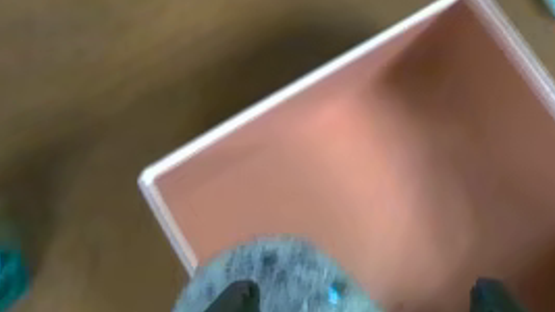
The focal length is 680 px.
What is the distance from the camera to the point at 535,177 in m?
0.379

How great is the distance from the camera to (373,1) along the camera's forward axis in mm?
434

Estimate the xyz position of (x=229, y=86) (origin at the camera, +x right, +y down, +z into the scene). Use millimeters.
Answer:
(-28, -43, 418)

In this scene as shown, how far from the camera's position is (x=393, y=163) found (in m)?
0.409

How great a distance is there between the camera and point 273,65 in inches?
16.61

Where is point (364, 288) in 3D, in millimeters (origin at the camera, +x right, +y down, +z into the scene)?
(51, 74, 392)

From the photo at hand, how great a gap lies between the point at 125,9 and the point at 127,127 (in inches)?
3.02

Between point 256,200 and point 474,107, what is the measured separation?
142 millimetres

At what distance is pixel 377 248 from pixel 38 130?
206 millimetres

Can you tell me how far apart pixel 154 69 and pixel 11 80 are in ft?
0.266

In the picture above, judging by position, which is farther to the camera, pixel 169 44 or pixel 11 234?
pixel 169 44

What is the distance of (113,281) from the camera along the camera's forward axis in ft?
1.282

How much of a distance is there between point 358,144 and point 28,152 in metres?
0.189

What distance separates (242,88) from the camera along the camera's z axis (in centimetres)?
41.8

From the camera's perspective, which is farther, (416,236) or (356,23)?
(356,23)

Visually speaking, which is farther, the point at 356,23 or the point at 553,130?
the point at 356,23

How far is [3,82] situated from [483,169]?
290mm

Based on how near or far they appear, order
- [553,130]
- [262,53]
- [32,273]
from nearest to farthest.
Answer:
[553,130], [32,273], [262,53]

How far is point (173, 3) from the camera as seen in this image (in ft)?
1.410

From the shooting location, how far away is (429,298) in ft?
1.282

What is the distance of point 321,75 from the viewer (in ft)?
1.075

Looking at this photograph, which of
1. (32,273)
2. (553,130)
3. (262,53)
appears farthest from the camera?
(262,53)

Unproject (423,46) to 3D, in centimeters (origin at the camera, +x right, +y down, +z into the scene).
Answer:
(8.9, -6.6, 39.9)
